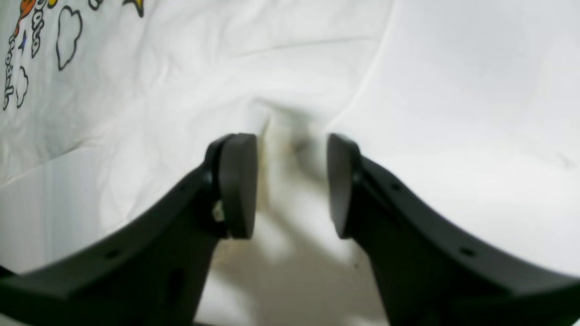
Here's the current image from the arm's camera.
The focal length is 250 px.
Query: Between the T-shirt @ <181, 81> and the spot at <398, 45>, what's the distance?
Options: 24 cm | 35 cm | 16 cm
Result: 16 cm
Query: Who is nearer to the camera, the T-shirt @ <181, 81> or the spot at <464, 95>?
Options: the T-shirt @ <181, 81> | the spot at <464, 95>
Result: the spot at <464, 95>
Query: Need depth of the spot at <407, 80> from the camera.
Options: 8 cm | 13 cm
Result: 13 cm
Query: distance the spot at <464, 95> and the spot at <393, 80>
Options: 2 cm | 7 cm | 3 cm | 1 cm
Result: 3 cm
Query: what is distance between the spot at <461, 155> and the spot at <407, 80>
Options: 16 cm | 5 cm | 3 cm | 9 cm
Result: 5 cm
